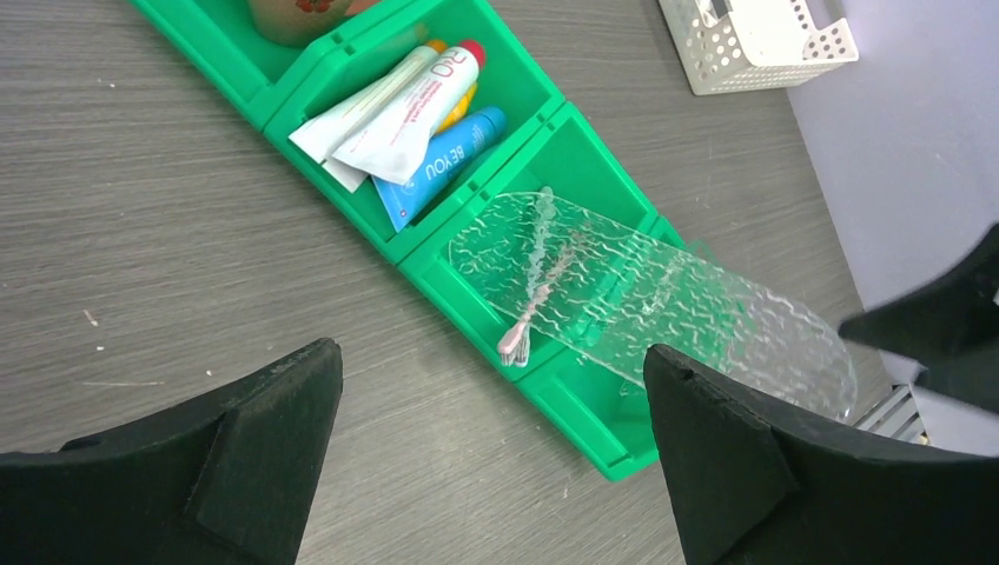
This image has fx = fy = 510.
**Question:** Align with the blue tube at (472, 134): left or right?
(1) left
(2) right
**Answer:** (1) left

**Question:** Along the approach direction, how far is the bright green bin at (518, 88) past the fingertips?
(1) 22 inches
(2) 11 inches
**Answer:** (2) 11 inches

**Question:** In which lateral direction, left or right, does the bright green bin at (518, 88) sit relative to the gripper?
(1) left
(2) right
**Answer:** (2) right

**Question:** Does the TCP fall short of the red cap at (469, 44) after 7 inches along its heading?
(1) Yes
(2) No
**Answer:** (1) Yes

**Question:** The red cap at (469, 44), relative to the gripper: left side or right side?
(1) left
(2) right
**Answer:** (1) left

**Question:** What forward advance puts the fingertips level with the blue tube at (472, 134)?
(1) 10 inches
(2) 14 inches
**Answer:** (1) 10 inches

